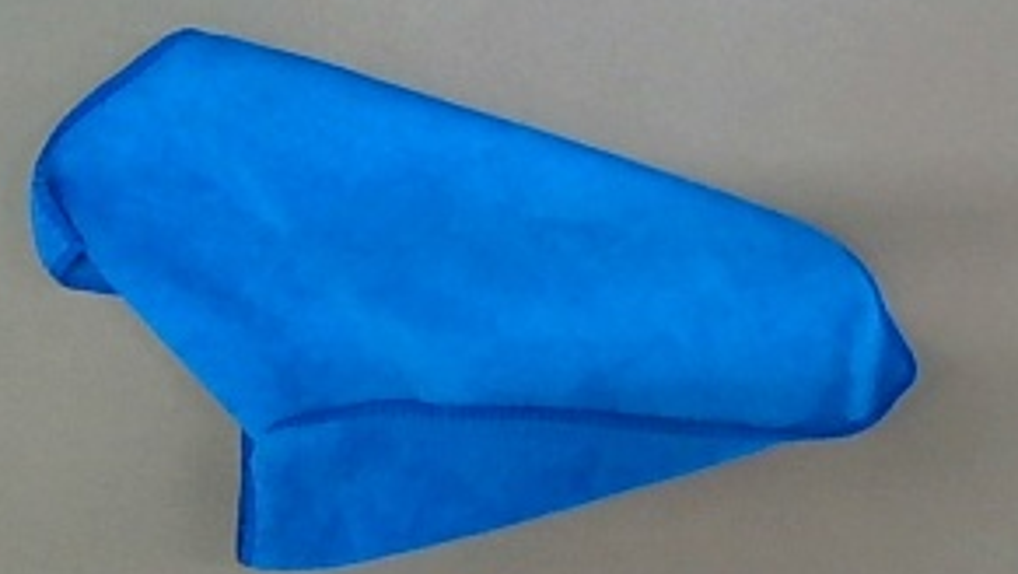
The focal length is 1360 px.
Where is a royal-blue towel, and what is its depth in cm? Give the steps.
Position in the image: (467, 323)
Edges: (37, 235), (741, 457)
Span in the image = √((741 − 37)² + (457 − 235)²) = 738 px
Physical span ≈ 30.0 cm
Depth = focal length × physical span ÷ span in the image = 1360 × 30.0 ÷ 738 = 55.3 cm
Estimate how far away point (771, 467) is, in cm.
57.2
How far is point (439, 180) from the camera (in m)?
0.55
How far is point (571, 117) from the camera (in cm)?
55.3
